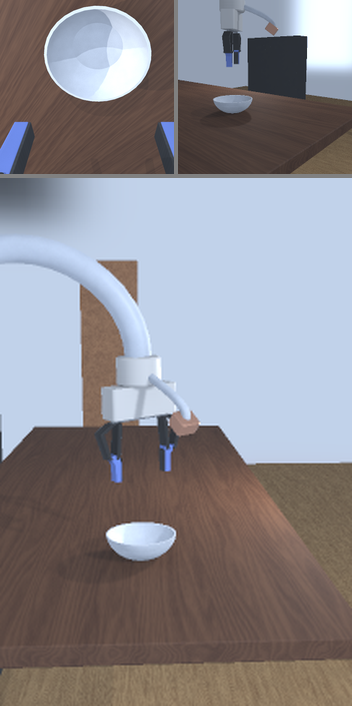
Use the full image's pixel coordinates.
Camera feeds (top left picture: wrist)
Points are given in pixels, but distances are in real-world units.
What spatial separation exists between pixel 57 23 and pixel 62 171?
1.135ft

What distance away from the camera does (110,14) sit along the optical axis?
0.209 meters

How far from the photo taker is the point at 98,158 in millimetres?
398

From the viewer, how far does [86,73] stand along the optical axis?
26.7cm

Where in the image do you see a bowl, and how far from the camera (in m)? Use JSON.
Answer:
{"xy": [97, 53], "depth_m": 0.254}

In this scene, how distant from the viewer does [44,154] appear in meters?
0.400

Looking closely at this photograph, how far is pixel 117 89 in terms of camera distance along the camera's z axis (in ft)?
0.839

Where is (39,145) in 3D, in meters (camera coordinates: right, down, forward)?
(-0.093, 0.114, 0.384)

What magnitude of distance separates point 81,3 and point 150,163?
33.4 centimetres

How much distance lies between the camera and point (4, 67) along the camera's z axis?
28.1 centimetres

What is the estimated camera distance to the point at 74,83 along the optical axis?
0.853ft

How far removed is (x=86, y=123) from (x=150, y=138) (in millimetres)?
120

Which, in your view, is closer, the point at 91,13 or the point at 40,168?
the point at 91,13

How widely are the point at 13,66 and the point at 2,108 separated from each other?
0.293 ft

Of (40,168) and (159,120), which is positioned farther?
(40,168)

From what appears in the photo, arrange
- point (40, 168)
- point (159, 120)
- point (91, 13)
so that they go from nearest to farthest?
point (91, 13) < point (159, 120) < point (40, 168)

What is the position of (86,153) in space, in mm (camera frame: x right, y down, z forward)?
(-2, 132, 391)

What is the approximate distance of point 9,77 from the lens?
0.955 ft
